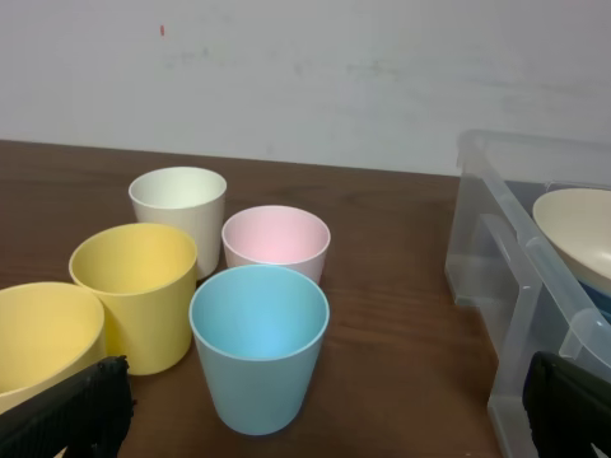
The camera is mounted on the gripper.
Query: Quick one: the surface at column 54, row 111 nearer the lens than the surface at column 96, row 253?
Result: no
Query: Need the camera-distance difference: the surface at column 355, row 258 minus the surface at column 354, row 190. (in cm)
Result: -13.4 centimeters
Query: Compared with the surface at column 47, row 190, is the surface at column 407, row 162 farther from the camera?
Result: yes
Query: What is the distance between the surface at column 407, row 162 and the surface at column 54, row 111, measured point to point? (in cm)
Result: 51.3 centimeters
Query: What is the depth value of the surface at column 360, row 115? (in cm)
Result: 57.1 centimeters
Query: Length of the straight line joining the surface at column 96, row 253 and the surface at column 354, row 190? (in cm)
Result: 35.0 centimeters
